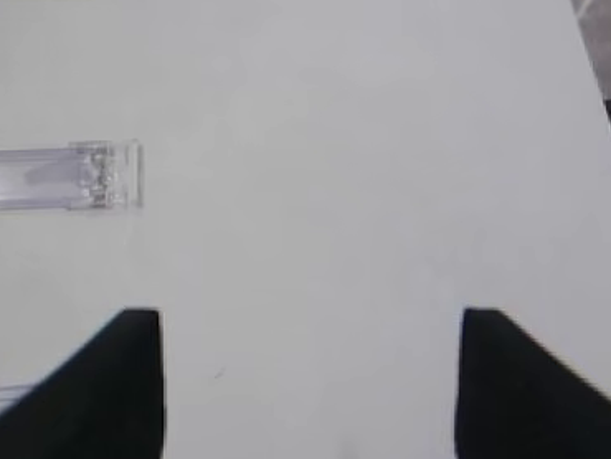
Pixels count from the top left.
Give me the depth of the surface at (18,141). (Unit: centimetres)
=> 42.8 centimetres, roughly.
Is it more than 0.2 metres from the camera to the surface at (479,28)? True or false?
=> True.
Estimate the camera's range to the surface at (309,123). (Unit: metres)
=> It's 0.453 metres away.
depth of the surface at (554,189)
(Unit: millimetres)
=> Looks like 450 millimetres.
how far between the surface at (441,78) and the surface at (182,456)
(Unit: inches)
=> Around 10.2 inches.
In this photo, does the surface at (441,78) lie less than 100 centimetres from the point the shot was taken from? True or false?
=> True.
